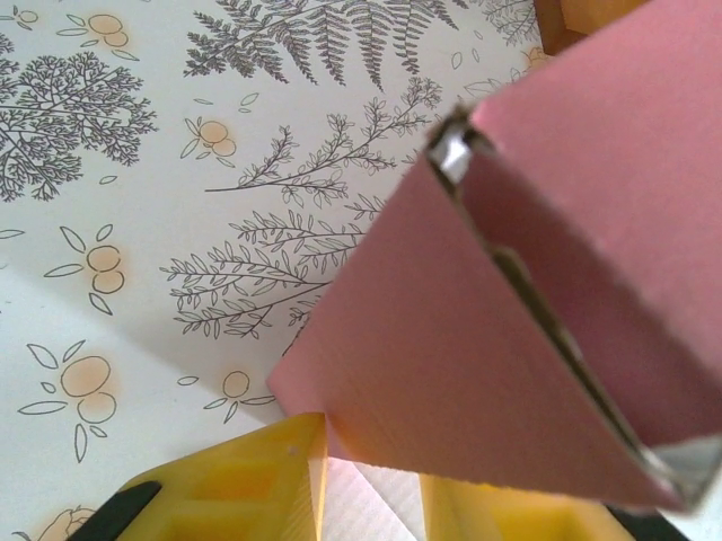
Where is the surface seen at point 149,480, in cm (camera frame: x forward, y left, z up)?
(6.5, 3.2, -3.1)

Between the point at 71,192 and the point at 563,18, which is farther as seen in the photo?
the point at 563,18

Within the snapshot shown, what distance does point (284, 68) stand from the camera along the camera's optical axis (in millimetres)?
188

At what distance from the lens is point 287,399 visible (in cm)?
12.9

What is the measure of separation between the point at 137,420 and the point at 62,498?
2.5 cm

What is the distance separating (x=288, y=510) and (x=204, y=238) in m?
0.11

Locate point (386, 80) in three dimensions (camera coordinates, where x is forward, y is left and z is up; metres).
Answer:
(0.203, -0.010, 0.088)

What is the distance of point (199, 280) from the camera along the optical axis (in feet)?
0.48

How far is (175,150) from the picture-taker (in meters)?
0.16

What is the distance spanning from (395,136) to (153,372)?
133 mm

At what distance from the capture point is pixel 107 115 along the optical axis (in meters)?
0.16

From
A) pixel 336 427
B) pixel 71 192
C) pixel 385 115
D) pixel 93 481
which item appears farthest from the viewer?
pixel 385 115

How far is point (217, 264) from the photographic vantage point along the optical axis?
0.497 feet

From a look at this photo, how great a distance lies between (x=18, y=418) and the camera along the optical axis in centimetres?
12.1

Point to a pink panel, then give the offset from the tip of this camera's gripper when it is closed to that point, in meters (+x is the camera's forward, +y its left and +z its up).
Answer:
(474, 316), offset (-0.050, -0.009, 0.030)

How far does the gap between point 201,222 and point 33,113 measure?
0.221 ft

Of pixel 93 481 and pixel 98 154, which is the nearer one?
pixel 93 481

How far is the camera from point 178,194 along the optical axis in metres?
0.15
